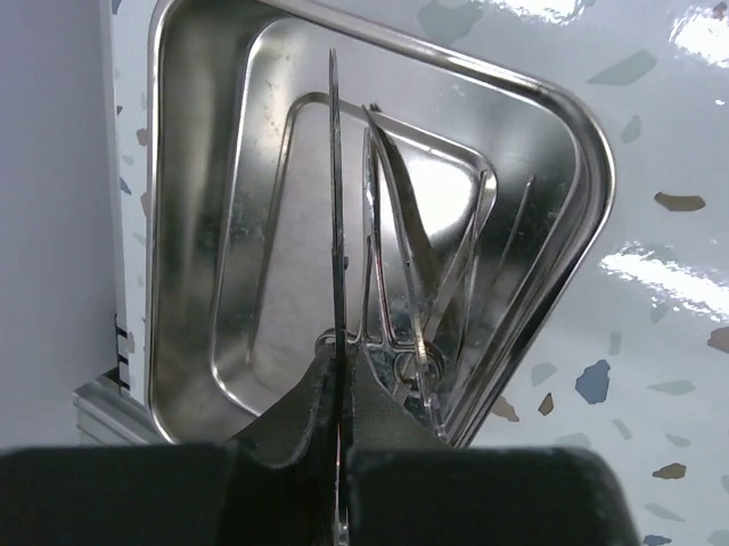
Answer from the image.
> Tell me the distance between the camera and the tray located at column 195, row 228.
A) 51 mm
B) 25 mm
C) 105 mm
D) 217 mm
D
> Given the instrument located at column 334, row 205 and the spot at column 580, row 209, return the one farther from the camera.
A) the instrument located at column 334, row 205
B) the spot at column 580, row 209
A
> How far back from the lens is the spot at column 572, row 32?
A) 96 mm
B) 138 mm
B
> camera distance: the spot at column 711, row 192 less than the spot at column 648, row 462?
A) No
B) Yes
B
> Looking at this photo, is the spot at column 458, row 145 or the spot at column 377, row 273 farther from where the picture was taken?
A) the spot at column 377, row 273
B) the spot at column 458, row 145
A
